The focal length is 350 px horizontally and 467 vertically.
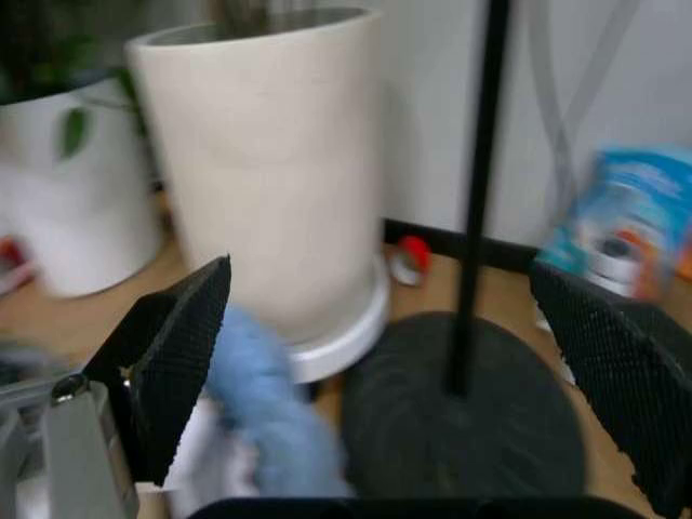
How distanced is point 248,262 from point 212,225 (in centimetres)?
6.7

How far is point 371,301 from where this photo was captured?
709 mm

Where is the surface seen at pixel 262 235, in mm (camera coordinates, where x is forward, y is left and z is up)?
(523, 122, 30)

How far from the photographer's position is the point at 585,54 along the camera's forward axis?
67.8 centimetres

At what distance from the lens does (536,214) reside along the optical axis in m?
0.82

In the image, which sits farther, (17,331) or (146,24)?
(146,24)

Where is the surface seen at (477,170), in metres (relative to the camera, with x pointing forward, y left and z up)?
(0.436, -0.166, 0.085)

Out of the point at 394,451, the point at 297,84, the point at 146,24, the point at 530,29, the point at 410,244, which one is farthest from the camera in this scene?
the point at 146,24

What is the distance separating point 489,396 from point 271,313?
1.237 feet

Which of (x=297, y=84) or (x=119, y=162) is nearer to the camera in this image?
(x=297, y=84)

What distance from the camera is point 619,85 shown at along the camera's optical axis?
2.209ft

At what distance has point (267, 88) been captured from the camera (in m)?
0.44

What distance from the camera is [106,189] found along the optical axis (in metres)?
0.93

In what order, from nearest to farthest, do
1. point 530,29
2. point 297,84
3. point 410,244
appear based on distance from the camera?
point 297,84, point 530,29, point 410,244

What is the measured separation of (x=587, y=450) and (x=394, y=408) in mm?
298

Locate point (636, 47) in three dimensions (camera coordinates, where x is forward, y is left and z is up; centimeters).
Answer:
(64.4, -54.1, 29.8)

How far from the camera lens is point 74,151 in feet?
2.39

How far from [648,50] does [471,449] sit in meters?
0.63

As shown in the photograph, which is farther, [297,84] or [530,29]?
[530,29]

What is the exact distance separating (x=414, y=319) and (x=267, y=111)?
1.478ft

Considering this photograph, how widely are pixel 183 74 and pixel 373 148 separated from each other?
0.961 feet

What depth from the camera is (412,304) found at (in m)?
0.85

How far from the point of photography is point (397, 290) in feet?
2.91
